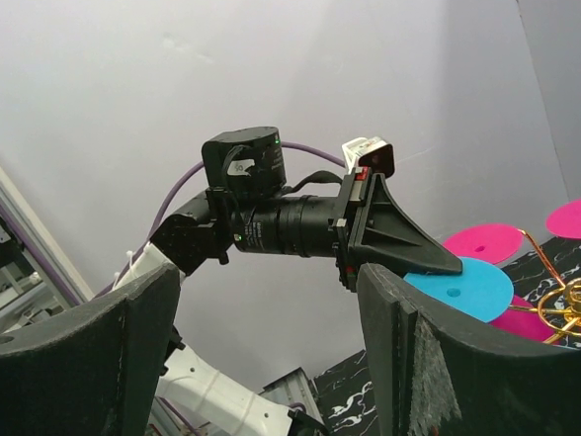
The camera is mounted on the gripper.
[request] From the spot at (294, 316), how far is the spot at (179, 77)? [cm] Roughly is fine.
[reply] 53 cm.
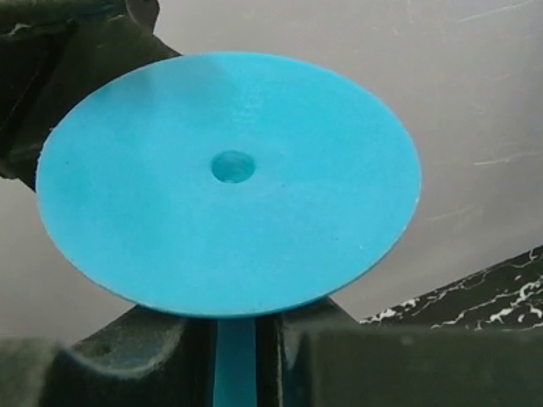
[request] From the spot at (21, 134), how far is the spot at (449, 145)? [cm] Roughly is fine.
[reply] 58 cm.
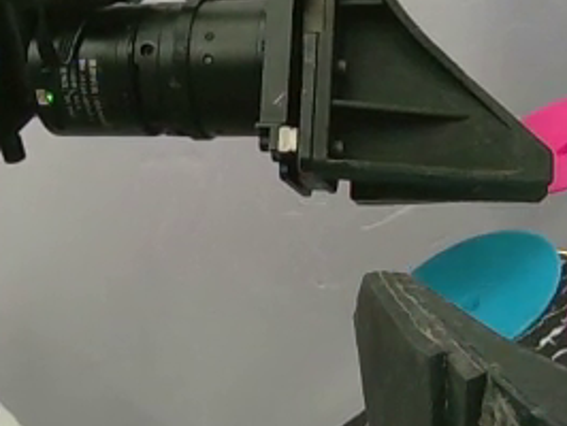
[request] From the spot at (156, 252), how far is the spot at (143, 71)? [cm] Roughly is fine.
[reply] 48 cm.
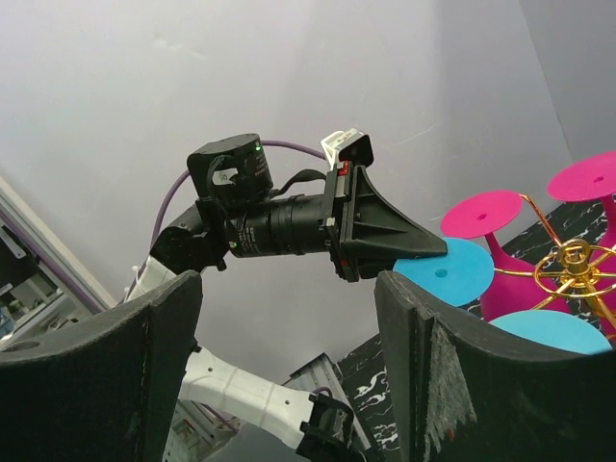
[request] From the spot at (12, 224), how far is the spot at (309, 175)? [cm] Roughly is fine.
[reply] 58 cm.
